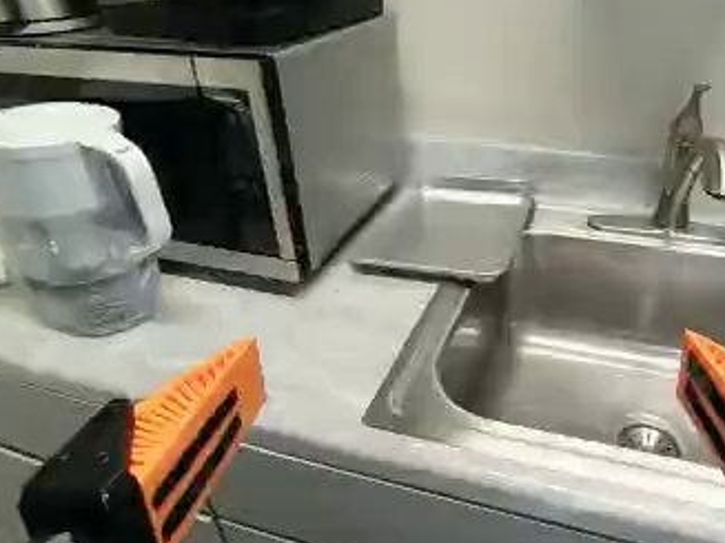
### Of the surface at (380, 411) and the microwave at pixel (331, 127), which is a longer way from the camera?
microwave at pixel (331, 127)

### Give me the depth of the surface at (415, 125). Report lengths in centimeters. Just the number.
98.4

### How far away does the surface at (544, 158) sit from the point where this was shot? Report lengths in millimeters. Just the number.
890

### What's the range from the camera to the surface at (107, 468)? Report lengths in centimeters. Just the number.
13.1

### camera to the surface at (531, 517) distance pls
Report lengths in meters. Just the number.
0.483

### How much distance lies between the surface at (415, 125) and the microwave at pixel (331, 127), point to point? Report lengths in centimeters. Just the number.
30.2

